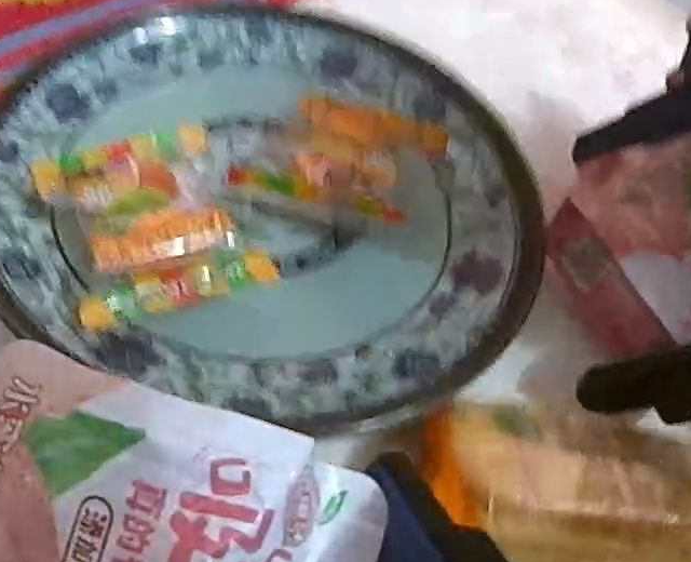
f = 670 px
The depth of the long orange-ended cracker pack at [596, 508] is 135 mm.
Judging by eye, the spot at pixel [435, 538] is 93 mm from the camera.
The blue-patterned plate at [403, 377] appears at a camera distance of 162 mm.
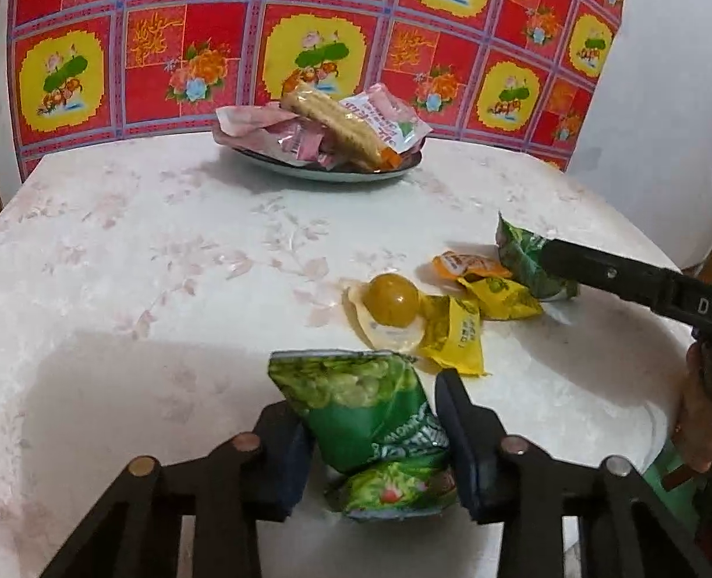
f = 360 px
The depth of the long tan biscuit pack at [333, 120] is 225 mm.
Judging by eye, the glossy green pea packet at [365, 415] is 89 mm from the camera.
The round amber jelly cup at [390, 300] appears at a camera distance of 153 mm.
